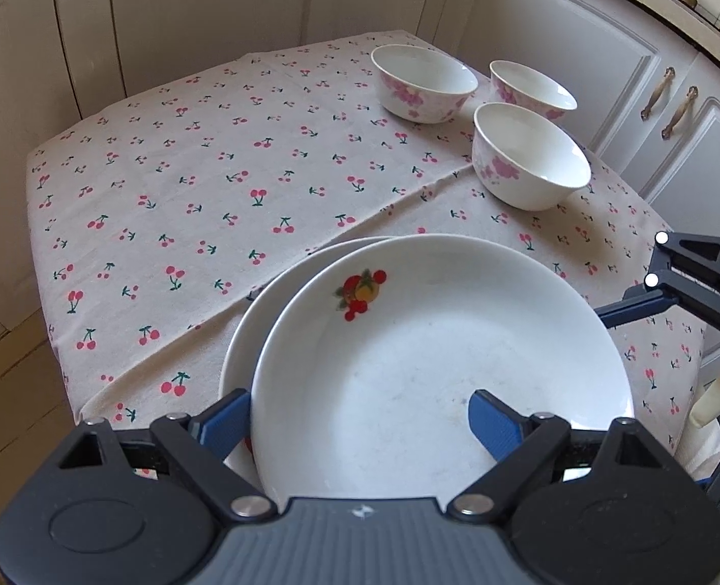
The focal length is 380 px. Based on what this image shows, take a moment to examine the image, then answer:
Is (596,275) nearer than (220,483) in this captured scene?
No

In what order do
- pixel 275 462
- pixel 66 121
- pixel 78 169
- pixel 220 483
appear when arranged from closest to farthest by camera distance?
pixel 220 483, pixel 275 462, pixel 78 169, pixel 66 121

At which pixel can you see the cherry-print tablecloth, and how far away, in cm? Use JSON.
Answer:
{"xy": [214, 177], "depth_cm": 27.0}

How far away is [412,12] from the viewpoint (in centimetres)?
78.1

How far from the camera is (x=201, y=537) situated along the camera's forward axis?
48 millimetres

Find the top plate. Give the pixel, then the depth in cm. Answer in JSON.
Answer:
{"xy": [442, 360], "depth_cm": 17.5}

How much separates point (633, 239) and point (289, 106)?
1.234 ft

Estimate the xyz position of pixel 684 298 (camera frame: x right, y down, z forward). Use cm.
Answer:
(16.7, 0.2, 14.2)

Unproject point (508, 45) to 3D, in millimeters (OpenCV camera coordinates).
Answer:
(346, -587, 705)

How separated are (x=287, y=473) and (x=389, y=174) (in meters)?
0.24

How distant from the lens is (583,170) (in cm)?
27.4

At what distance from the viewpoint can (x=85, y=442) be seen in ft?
0.24

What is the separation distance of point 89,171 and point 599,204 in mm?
495

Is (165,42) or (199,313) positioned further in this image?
(165,42)

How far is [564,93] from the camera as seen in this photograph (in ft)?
1.21

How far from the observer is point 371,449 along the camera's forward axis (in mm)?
148

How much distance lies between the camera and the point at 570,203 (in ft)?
1.07

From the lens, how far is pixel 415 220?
27.4 cm

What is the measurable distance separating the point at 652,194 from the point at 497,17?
0.54m
